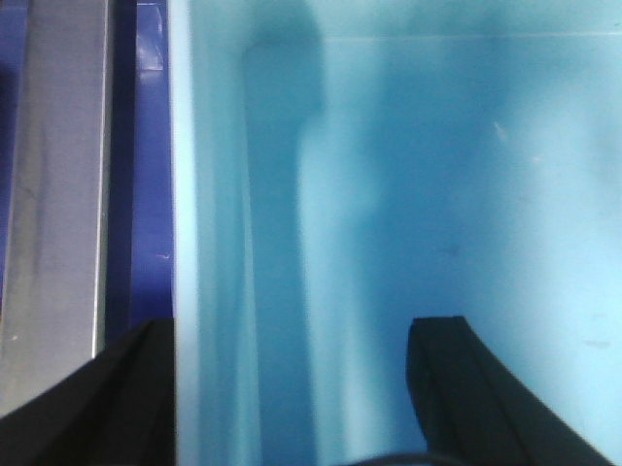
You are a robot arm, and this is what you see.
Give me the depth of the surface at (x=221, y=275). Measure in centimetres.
It's 12.5 centimetres away.

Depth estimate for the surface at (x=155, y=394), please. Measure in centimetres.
It's 8.4 centimetres away.

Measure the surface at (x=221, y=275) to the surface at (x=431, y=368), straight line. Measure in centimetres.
About 5.8 centimetres, straight-line.

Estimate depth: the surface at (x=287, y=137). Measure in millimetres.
About 191 millimetres from the camera.

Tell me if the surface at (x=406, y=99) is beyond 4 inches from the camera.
yep

